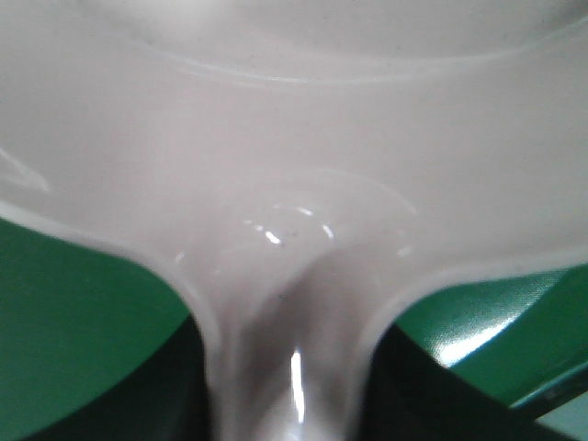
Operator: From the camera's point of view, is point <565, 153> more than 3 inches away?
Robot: yep
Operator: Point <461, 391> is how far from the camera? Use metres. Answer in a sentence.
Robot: The estimated depth of point <461, 391> from the camera is 0.070 metres.
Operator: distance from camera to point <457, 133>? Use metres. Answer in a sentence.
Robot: Seen from the camera, point <457, 133> lies at a depth of 0.130 metres.
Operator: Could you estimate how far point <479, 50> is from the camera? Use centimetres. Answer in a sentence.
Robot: Relative to the camera, point <479, 50> sits at a depth of 11.4 centimetres.
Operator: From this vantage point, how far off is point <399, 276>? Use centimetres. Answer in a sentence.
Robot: In this image, the depth of point <399, 276> is roughly 12.4 centimetres.
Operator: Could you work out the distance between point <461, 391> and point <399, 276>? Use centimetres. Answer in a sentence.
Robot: The Euclidean distance from point <461, 391> to point <399, 276> measures 5.5 centimetres.
